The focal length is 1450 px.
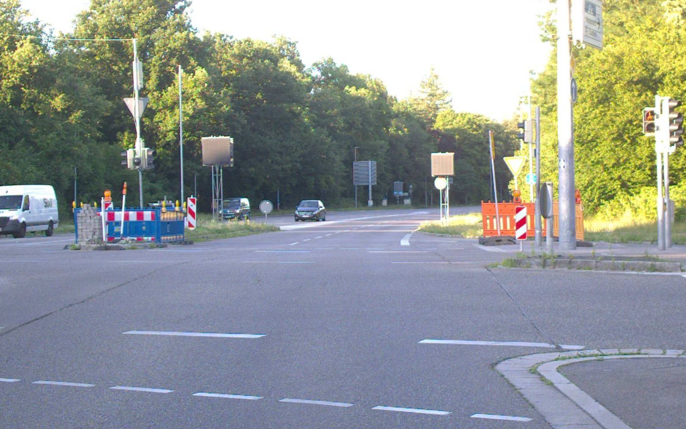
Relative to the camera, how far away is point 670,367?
38.3 ft

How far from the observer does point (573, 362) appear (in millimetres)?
12021

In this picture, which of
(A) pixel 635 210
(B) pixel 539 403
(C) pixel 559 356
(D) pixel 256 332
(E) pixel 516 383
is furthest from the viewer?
(A) pixel 635 210

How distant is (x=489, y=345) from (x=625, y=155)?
4792 centimetres

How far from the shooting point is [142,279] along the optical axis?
22.4 m

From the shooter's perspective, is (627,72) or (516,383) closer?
(516,383)

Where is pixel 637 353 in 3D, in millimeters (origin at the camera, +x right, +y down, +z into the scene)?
(2550, 1193, 12542)

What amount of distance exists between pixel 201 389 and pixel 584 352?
3.69 metres

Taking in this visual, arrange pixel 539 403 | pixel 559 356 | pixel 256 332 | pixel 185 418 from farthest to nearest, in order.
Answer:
pixel 256 332 → pixel 559 356 → pixel 539 403 → pixel 185 418

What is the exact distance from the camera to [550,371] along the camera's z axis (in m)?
11.5

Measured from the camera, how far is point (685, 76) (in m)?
60.5

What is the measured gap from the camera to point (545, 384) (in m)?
10.9

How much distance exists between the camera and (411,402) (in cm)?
993

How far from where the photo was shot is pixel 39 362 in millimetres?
12329

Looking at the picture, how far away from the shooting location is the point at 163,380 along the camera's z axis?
1109 centimetres

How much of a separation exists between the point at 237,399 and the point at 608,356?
3.79 metres

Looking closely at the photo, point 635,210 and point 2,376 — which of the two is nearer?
point 2,376

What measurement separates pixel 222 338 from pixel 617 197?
51977mm

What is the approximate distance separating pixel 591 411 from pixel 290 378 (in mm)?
2591

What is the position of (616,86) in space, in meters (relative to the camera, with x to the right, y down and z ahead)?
(11.70, -5.42, 61.70)

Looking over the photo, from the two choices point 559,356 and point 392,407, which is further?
point 559,356

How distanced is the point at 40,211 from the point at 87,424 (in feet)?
207

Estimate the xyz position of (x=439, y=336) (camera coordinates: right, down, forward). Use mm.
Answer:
(924, 1159, 13833)
